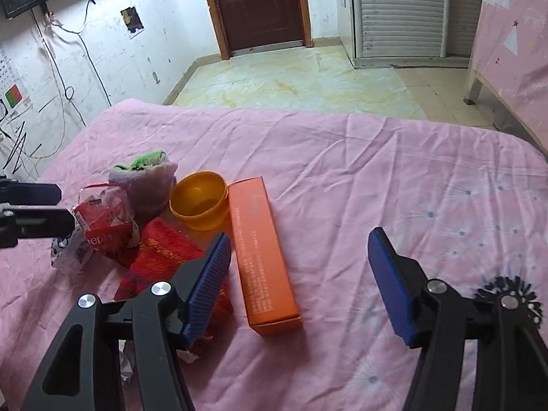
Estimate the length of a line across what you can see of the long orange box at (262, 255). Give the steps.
Actual size: about 2.3 cm
Edges: (237, 262), (281, 251)
Size in the image = sqrt((281 - 237)^2 + (262 - 251)^2) = 45 px
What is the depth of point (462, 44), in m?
1.75
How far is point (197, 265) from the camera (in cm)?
8.9
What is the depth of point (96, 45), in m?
1.04
